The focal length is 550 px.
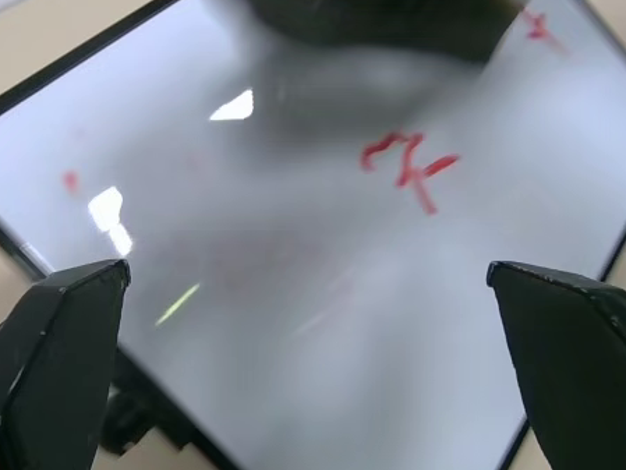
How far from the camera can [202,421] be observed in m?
0.132

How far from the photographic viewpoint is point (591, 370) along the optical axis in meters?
0.078

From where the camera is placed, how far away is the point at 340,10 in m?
0.095

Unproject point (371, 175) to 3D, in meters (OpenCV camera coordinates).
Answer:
(0.018, -0.019, 0.174)

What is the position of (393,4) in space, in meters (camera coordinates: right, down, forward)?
(0.014, -0.041, 0.100)

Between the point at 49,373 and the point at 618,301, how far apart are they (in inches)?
3.01

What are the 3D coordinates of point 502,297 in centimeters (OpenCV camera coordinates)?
(3.5, 1.2, 10.7)

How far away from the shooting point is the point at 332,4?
0.094m

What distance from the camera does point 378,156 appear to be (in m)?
0.176

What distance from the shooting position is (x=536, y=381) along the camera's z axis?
0.303ft

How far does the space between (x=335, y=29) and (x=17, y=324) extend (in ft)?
0.231

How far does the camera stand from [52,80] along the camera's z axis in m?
0.142

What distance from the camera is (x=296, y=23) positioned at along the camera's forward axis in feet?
0.315

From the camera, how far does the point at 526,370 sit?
0.096m

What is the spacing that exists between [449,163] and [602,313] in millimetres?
116

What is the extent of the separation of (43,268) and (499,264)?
0.103 metres
